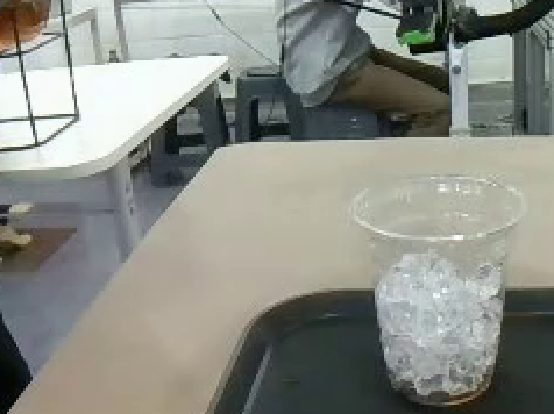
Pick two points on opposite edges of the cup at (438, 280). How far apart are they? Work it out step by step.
Physical size: about 12.6 cm
Edges: (438, 177), (438, 405)
Size in pixels = 405 - 177 = 228 px
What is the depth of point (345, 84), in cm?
243.5
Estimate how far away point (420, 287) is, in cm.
41.2
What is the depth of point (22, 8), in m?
0.909
